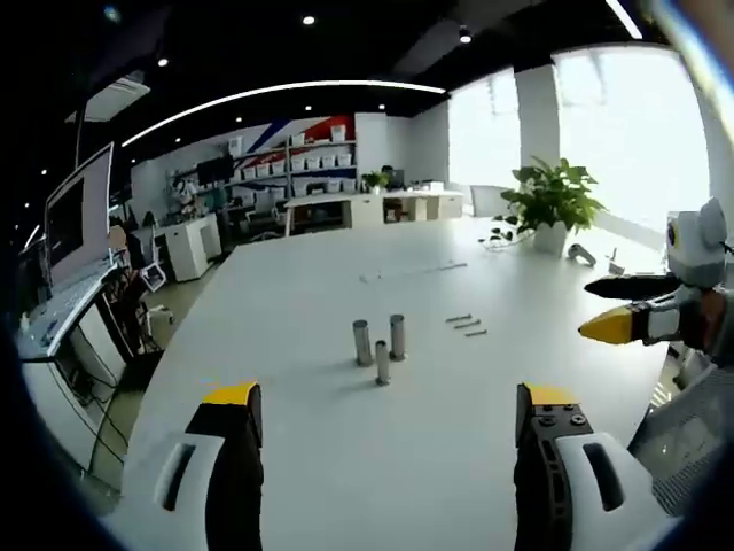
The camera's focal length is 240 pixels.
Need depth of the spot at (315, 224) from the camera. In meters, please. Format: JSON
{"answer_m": 4.474}

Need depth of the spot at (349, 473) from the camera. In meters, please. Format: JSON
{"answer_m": 0.173}

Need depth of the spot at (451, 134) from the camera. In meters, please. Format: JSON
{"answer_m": 3.738}

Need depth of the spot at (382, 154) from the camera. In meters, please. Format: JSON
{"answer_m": 4.849}

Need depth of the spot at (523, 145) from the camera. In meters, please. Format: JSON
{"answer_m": 2.229}

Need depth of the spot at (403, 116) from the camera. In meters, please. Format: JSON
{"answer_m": 4.752}

